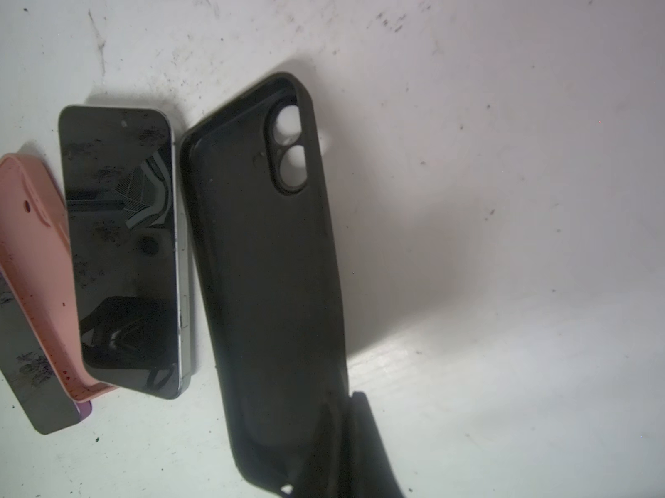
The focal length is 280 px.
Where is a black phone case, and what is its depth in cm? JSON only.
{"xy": [263, 239], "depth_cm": 12.1}
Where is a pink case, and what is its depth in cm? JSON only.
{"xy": [17, 201], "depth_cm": 18.6}
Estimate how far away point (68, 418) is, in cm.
21.1
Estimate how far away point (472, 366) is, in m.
0.120
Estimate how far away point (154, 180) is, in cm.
13.9
